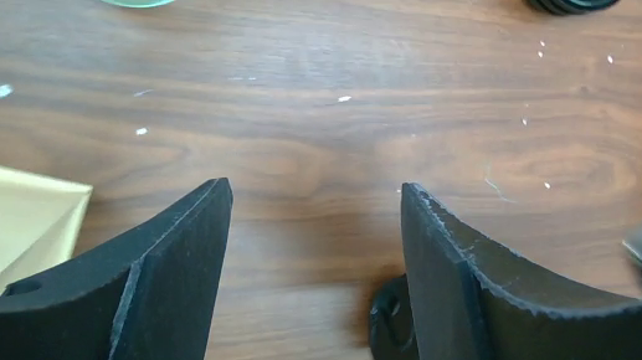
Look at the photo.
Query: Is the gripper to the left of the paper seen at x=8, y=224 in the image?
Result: no
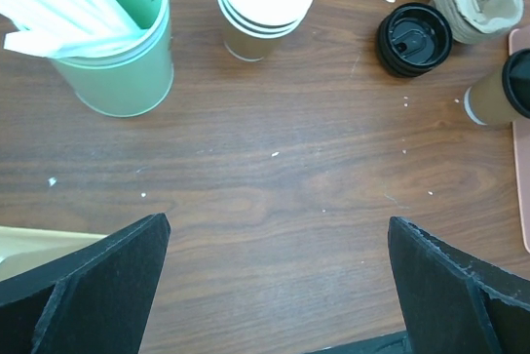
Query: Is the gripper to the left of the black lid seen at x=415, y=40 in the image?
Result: yes
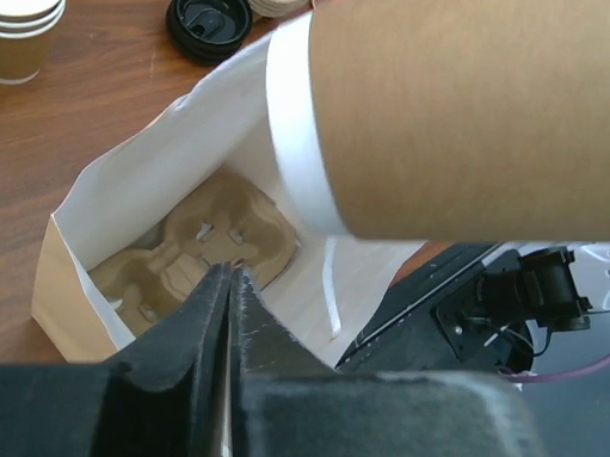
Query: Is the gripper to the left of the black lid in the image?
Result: no
